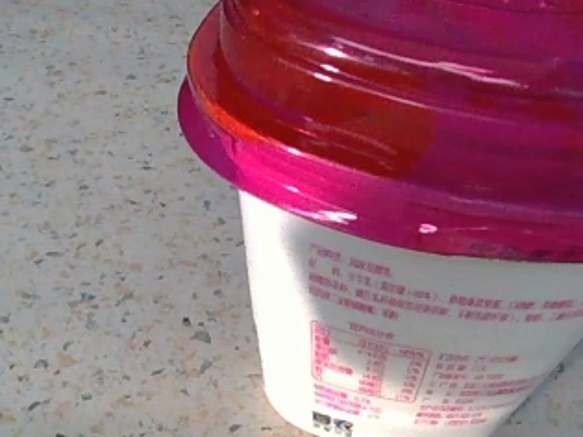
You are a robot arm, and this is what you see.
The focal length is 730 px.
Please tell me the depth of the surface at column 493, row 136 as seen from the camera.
10.0 cm.

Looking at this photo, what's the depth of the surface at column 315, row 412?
16.9 cm.

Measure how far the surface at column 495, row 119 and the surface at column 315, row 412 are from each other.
9.3 cm.

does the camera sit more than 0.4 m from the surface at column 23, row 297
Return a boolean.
False

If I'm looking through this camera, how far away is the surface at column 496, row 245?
10.4 cm.

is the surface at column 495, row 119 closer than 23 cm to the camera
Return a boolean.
True

